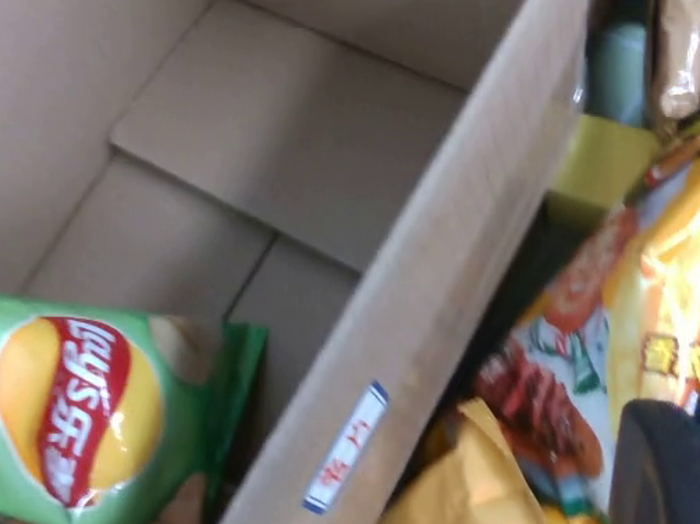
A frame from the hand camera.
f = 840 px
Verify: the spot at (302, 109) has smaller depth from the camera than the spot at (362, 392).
No

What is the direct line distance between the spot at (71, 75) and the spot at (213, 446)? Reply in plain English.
It comes to 173 millimetres.

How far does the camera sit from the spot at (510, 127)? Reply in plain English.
Looks like 251 millimetres.

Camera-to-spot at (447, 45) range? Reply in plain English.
It's roughly 354 millimetres from the lens.

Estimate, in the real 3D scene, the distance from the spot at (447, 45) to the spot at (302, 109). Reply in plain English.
My estimate is 74 millimetres.

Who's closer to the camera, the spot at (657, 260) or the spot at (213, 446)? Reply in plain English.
The spot at (657, 260) sits closer.

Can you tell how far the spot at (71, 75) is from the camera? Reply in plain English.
Roughly 365 millimetres from the viewpoint.

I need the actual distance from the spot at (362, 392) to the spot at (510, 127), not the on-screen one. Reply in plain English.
Just about 91 millimetres.

